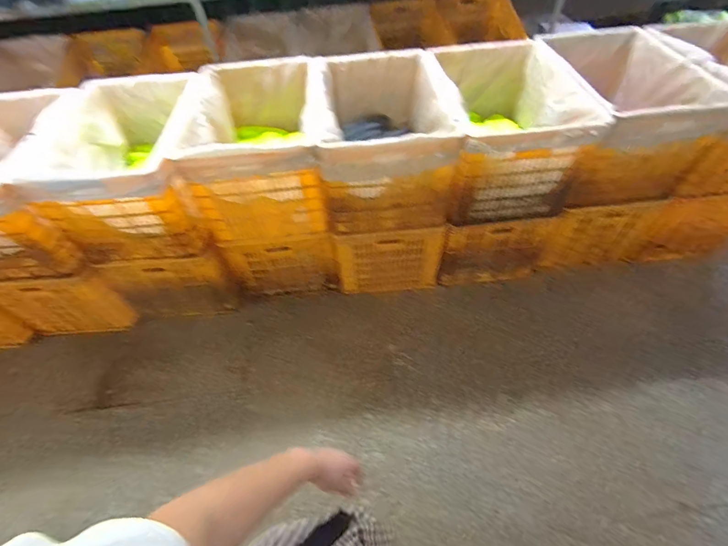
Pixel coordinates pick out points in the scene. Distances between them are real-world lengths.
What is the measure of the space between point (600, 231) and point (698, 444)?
0.88 metres

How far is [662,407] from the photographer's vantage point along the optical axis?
1327 millimetres

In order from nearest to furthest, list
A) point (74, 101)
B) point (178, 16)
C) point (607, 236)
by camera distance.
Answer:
1. point (74, 101)
2. point (607, 236)
3. point (178, 16)

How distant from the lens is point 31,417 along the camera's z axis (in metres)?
1.56

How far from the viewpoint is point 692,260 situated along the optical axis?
69.56 inches

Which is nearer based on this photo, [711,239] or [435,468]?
[435,468]

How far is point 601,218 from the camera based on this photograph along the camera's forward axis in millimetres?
1556

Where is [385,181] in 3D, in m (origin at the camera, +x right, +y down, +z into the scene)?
(0.076, -0.322, 1.238)

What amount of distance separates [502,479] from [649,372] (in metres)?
0.79

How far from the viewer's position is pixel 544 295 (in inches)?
69.28

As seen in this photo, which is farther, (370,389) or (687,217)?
(687,217)

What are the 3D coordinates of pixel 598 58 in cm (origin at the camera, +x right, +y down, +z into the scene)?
(109.7, -100.1, 164.9)

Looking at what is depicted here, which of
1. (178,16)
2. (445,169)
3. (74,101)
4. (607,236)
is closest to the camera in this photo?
(445,169)

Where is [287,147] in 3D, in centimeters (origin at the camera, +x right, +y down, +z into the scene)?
(-23.5, -38.3, 107.8)

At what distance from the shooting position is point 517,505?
1.16m

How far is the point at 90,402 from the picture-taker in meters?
1.52

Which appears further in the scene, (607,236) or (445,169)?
(607,236)

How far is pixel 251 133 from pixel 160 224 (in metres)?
0.61

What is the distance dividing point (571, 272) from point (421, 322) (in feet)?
2.69

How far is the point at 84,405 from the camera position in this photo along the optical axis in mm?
1528

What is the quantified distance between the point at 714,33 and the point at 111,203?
2.65m

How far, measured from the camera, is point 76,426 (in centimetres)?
147.9

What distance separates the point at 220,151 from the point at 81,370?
1.28m
